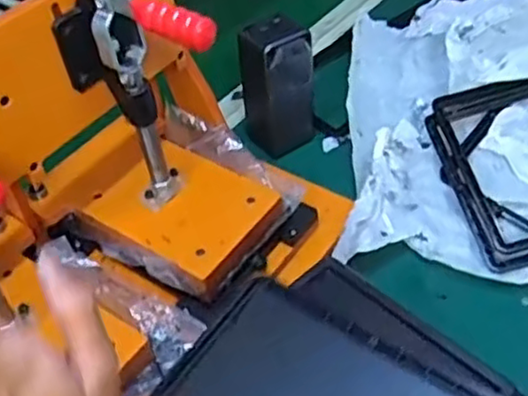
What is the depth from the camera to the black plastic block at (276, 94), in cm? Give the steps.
Edges: (272, 16), (284, 155)
Physical size across the line of sight ≈ 13.6 cm
Apparent size = √((284 - 272)² + (155 - 16)²) = 140 px
Focal length ≈ 680 px
Depth = focal length · physical size / apparent size = 680 · 13.6 / 140 = 66.1 cm
